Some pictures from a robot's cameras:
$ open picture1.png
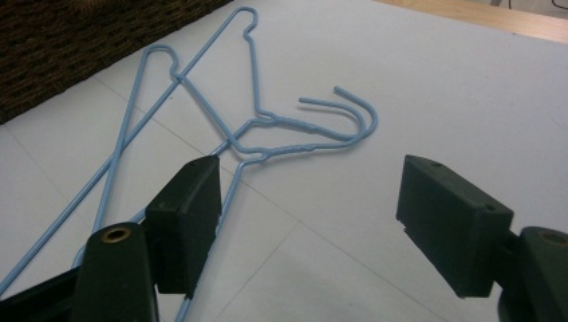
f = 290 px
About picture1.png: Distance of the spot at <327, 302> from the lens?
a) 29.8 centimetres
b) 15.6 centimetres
b
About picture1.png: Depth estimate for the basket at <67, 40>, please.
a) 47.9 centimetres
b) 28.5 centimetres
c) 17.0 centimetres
b
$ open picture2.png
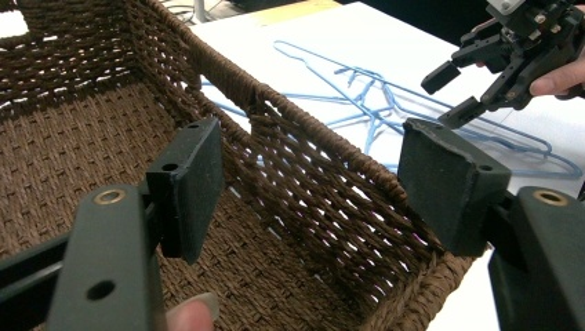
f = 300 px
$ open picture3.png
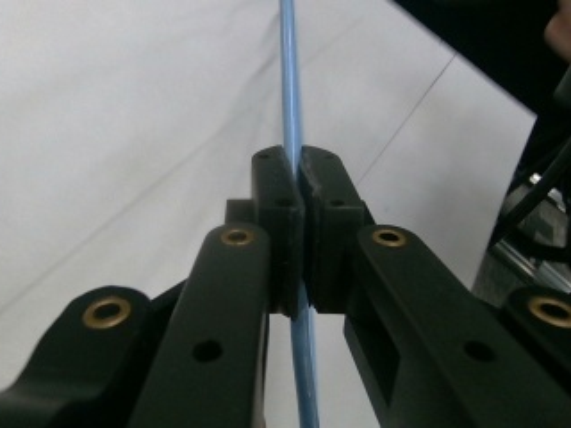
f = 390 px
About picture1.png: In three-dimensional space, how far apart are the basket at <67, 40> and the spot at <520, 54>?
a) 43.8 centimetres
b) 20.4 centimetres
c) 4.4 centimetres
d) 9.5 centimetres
a
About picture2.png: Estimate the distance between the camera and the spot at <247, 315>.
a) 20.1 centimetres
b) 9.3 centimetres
a
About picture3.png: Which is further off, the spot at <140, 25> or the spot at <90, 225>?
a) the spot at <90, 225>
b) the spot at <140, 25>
b
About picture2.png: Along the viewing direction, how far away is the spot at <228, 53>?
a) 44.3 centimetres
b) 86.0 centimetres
a
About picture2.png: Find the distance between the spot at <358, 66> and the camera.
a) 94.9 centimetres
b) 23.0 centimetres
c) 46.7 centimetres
c
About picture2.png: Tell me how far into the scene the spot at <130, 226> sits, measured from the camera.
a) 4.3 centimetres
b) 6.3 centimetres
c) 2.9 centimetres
b
